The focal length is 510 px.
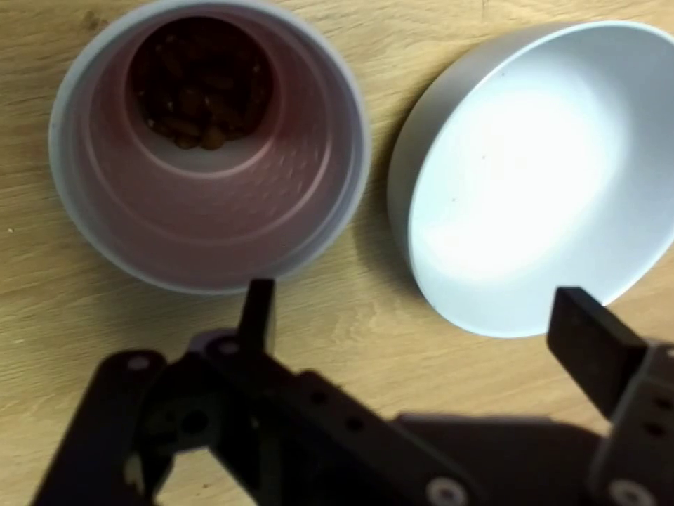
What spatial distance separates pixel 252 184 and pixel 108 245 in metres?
0.084

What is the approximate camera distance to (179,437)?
11.3 centimetres

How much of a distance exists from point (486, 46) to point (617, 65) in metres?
0.086

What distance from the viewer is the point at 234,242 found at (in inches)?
7.87

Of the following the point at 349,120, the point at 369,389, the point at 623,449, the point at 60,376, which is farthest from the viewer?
the point at 369,389

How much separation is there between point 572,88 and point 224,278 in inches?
9.87

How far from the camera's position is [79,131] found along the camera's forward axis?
0.154 meters

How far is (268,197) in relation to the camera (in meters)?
0.219

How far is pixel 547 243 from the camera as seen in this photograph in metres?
0.362

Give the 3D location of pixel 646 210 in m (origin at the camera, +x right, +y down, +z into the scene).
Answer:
(0.192, -0.026, 0.334)

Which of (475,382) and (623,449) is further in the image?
(475,382)

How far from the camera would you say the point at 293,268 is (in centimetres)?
18.9

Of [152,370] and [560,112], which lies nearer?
[152,370]

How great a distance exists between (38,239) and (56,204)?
0.077ft

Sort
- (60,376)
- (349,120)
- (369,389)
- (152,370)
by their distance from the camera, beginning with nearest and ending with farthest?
(152,370) → (349,120) → (60,376) → (369,389)

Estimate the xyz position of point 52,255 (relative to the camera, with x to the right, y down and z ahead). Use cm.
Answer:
(-15.9, 0.1, 27.9)

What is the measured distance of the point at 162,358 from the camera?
0.111 metres

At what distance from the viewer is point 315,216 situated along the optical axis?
0.631 feet

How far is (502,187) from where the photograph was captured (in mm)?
343

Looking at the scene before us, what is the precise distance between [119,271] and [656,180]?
1.079ft

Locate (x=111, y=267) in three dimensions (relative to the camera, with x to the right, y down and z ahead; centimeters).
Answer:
(-13.1, 0.8, 29.2)

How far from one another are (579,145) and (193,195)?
0.252 meters

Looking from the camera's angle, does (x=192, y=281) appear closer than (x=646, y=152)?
Yes
